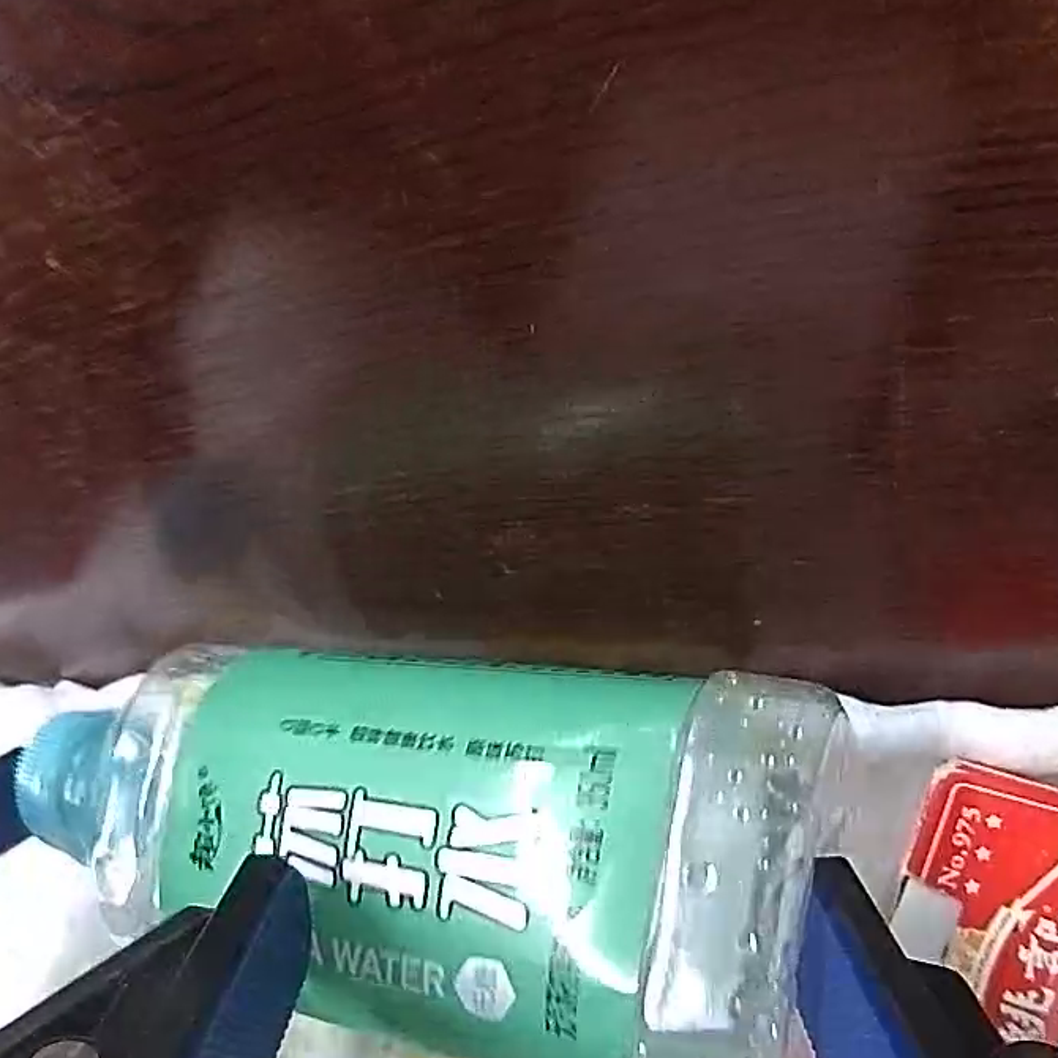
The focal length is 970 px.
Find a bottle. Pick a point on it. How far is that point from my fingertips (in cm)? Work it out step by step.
Where the fingertips would meet: at (553, 891), depth ≈ 12.9 cm
Bottle: at (555, 872), depth ≈ 11.0 cm
Forward = object depth − fingertip depth = 11.0 − 12.9 = -1.9 cm
Right of the fingertips ≈ 0.0 cm
Down from the fingertips ≈ -0.8 cm
Total distance = √(forward² + right² + down²) = √((-1.9)² + 0.0² + (-0.8)²) = 2.1 cm
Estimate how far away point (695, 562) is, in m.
0.123
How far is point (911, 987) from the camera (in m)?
0.087
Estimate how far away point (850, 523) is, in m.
0.109
